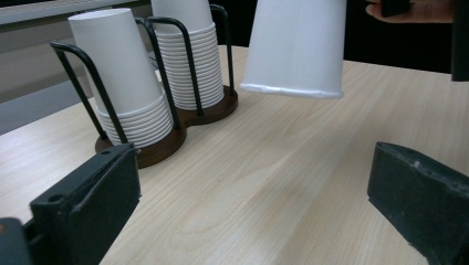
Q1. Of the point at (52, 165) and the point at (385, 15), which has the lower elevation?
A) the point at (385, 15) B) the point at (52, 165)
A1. B

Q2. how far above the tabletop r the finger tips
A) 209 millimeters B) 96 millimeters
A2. B

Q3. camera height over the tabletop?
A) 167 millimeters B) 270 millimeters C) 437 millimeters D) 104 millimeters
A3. A

